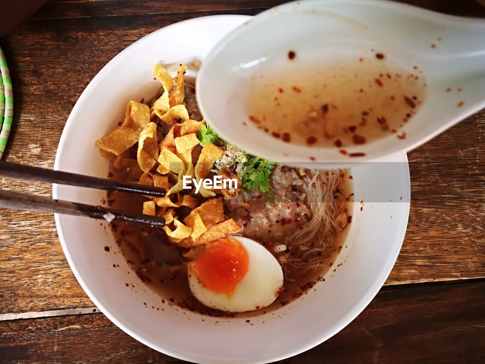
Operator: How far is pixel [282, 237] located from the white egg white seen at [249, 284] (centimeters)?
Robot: 3.4
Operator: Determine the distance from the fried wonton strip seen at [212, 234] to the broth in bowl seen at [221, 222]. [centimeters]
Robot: 0.8
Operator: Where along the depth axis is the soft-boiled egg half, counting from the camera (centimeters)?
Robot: 22.8
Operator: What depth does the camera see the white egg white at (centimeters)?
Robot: 22.8
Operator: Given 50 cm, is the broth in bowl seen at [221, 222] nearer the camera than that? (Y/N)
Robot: Y
